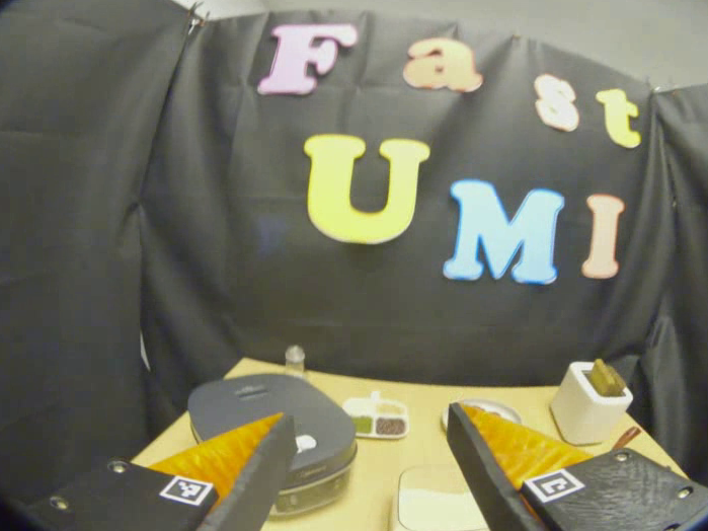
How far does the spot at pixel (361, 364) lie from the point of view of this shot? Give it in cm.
Roughly 98.3 centimetres from the viewpoint.
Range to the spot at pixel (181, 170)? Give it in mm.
Roughly 877 millimetres.
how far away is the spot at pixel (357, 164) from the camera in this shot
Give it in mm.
I'd say 857 millimetres.
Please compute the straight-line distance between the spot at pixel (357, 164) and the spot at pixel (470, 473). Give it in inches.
Best guess: 34.1 inches.
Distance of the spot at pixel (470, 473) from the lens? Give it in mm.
Its depth is about 96 millimetres.
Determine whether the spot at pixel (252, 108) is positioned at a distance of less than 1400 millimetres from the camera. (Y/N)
Y
